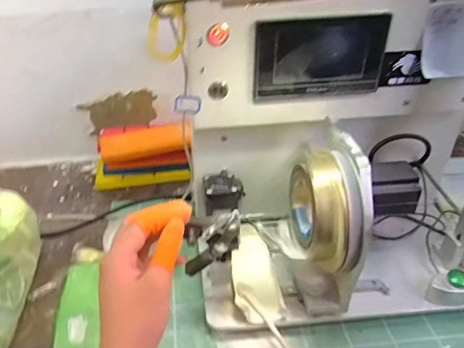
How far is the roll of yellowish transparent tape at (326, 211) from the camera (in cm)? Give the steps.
Opposite edges: (330, 129), (337, 273)
Physical size ≈ 14.1 cm
Apparent size = √((337 − 330)² + (273 − 129)²) = 144 px
Focal length ≈ 420 px
Depth = focal length × physical size ÷ apparent size = 420 × 14.1 ÷ 144 = 41.1 cm
